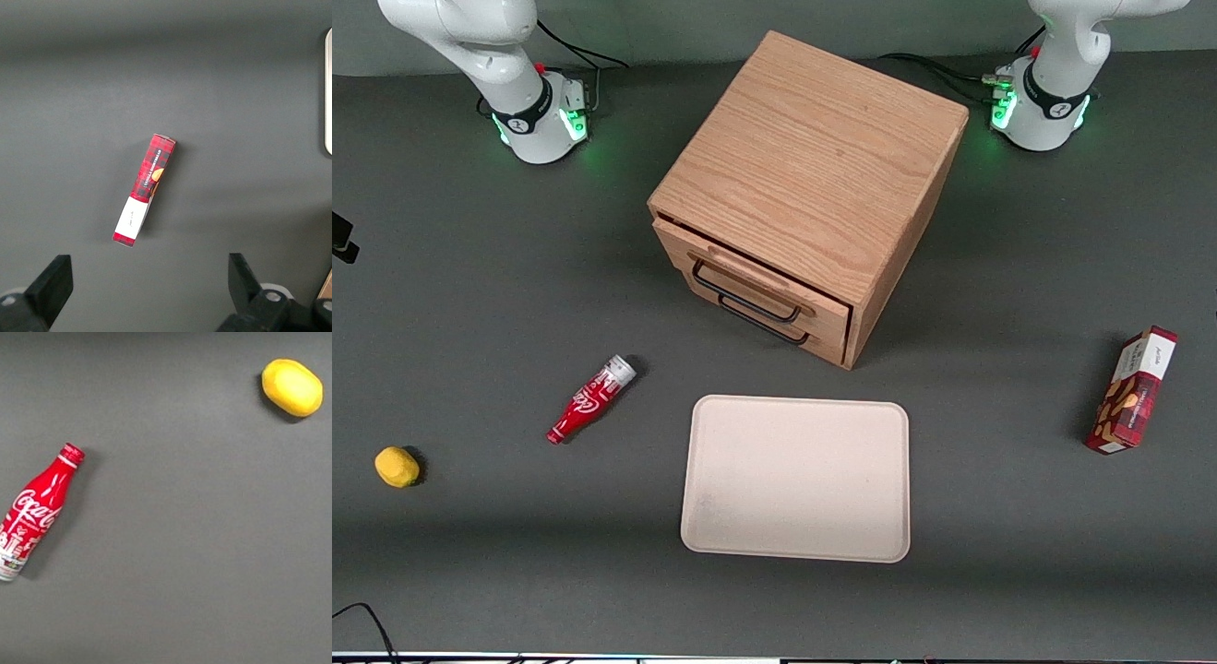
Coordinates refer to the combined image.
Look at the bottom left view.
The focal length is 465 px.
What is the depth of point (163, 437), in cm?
60.2
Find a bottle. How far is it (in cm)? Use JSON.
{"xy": [29, 514], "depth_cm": 56.7}
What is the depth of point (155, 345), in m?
0.587
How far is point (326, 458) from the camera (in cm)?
61.0
